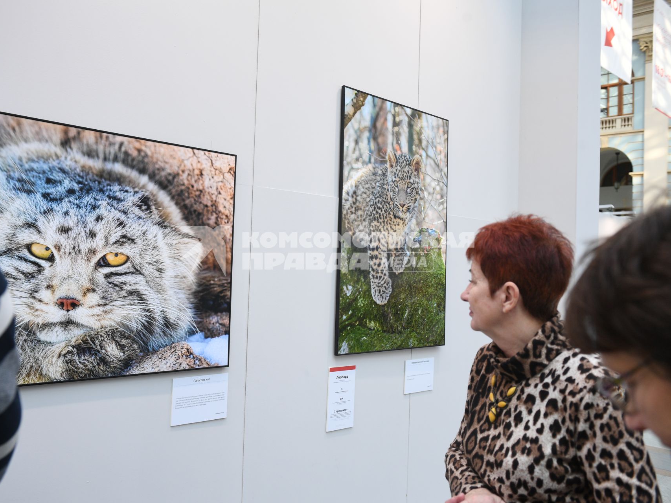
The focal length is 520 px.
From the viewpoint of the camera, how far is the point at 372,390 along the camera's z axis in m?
3.44

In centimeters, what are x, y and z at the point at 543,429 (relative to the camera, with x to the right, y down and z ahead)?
(62, 53, 158)

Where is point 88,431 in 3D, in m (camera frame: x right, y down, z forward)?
(-1.08, 0.79, 2.27)

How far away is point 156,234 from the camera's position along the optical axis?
2432mm

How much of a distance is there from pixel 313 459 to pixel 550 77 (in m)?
3.78

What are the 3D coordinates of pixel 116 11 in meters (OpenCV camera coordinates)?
(-1.00, -1.10, 2.37)

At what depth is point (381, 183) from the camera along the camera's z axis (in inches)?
136

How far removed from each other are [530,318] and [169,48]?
2061mm

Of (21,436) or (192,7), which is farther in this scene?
(192,7)

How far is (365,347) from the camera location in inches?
132

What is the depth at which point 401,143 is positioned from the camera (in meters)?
3.62

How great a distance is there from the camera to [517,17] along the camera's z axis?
4.83 m

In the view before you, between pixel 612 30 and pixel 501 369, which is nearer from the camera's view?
pixel 501 369

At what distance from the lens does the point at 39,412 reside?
2142 mm

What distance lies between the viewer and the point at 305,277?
3102 millimetres

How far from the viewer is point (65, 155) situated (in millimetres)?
2177

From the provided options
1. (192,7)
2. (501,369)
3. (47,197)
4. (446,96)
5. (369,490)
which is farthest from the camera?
(446,96)

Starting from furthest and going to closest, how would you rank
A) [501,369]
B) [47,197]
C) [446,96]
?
[446,96] > [47,197] > [501,369]

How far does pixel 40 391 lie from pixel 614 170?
2533 centimetres

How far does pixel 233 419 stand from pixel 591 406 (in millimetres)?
1837

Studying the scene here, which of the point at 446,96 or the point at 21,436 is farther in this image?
the point at 446,96

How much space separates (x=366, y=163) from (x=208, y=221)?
4.00 feet

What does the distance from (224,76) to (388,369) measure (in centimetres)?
212
